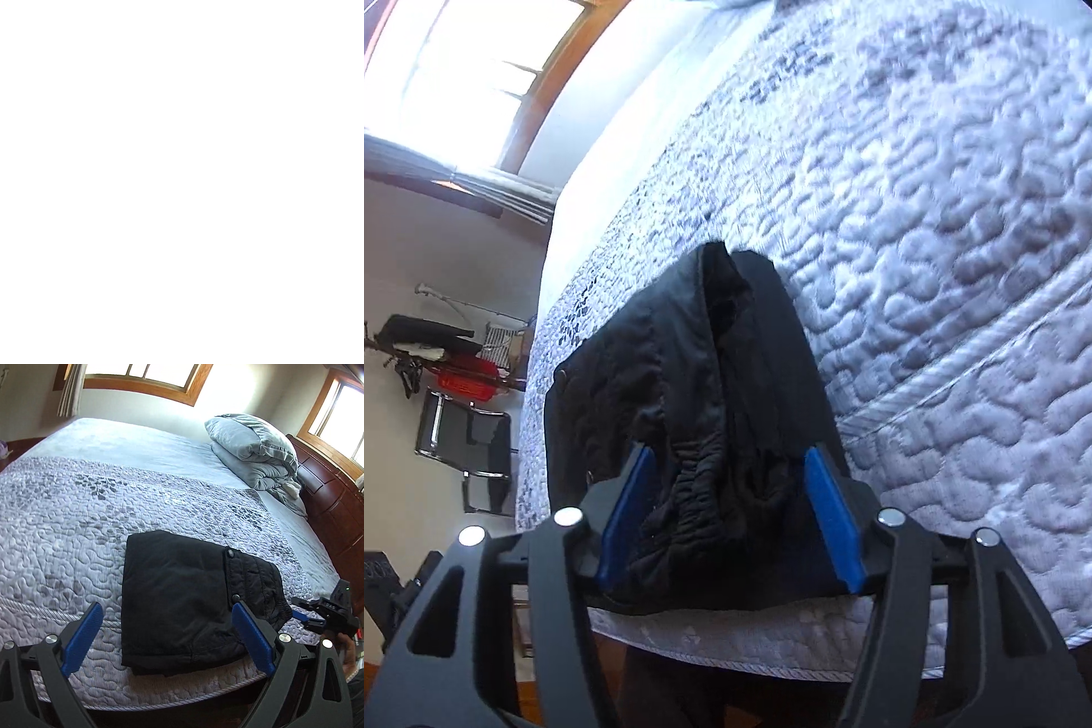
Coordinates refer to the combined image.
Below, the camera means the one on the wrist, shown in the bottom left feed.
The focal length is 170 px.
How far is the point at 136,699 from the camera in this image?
0.179 metres

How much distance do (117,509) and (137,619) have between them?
0.318 m

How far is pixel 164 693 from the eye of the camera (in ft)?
0.658

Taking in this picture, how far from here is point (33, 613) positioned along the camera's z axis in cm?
18.8

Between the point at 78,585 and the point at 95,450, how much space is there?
2.396 feet

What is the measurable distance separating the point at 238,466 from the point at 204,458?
0.242m

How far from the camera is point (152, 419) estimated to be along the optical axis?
1.533 m

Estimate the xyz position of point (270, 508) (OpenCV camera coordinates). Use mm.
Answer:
(515, -220, 892)

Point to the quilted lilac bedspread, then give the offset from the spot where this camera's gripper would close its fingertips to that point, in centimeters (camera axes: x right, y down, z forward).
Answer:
(41,537), offset (-29.0, -6.3, 15.2)

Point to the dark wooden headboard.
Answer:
(340,520)

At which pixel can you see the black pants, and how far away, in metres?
(179, 596), 0.244 metres

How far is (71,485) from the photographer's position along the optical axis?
433 millimetres

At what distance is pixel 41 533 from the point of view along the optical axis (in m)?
0.287

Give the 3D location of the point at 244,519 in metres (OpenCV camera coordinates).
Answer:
(0.261, -0.109, 0.673)

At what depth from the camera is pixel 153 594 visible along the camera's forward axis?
9.57 inches

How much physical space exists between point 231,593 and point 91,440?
102.4cm

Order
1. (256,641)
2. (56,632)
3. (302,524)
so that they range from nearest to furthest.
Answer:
(256,641), (56,632), (302,524)

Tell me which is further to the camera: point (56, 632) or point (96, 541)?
point (96, 541)

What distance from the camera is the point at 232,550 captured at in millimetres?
321

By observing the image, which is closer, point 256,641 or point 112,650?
point 256,641
